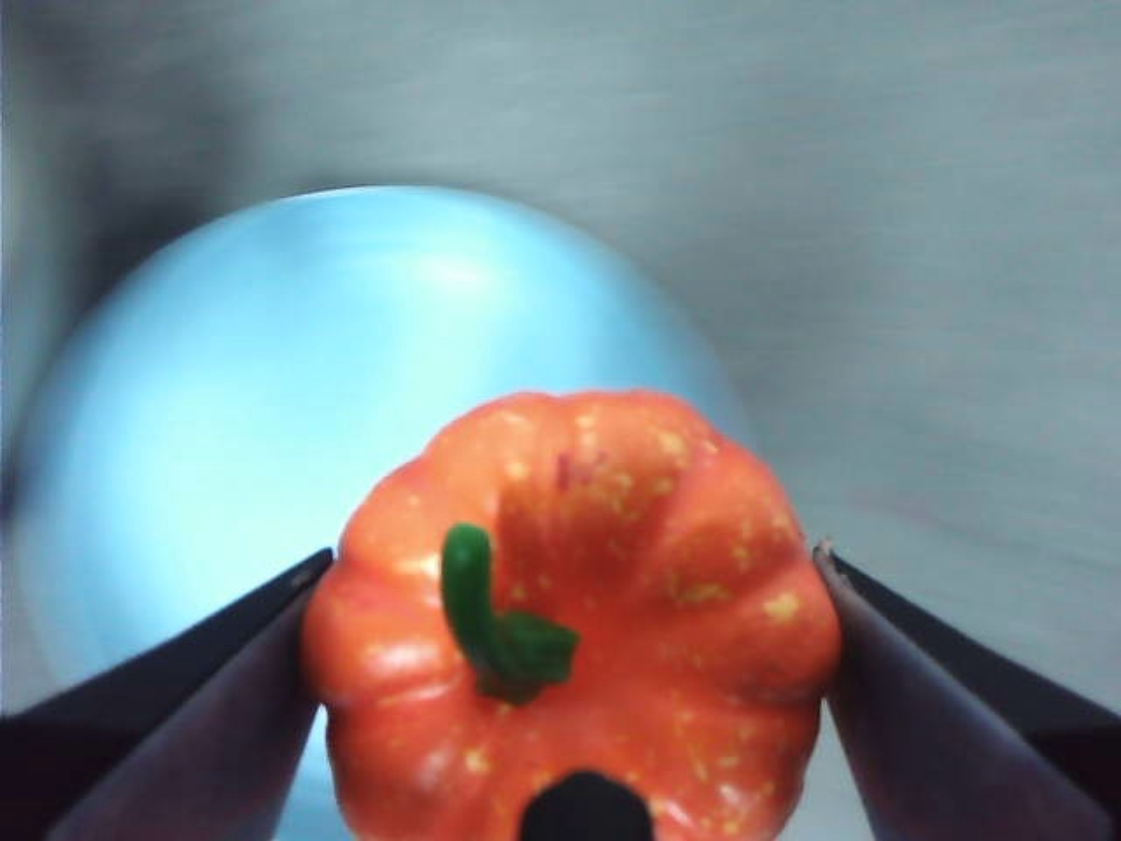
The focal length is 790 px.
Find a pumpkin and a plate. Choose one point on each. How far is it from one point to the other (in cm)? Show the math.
Pumpkin: pixel (577, 607), depth ~ 10.1 cm
Plate: pixel (226, 423), depth ~ 25.5 cm
Gap in the image plane ~ 11.4 cm
Depth gap = 25.5 - 10.1 = 15.4 cm
Total distance = sqrt(gap in the image plane**2 + depth gap**2) = sqrt(11.4**2 + 15.4**2) = 19.2 cm
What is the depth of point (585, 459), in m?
0.10
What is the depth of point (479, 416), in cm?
11.3
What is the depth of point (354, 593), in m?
0.10
